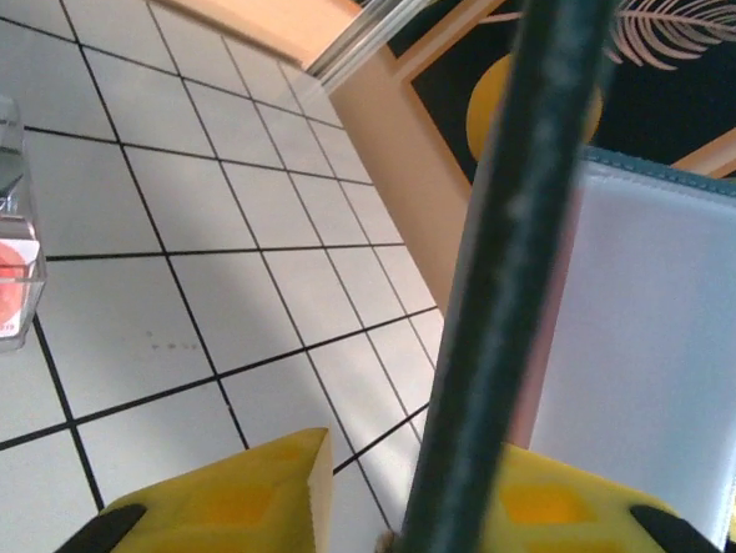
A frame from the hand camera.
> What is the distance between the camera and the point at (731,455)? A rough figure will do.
Roughly 0.11 m
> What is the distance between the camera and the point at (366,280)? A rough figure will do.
Roughly 0.57 m
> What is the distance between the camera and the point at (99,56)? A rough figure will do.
Roughly 0.42 m
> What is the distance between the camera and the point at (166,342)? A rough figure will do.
Roughly 0.33 m
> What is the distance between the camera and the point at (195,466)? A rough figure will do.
Roughly 0.30 m
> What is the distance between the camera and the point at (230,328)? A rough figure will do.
Roughly 0.38 m
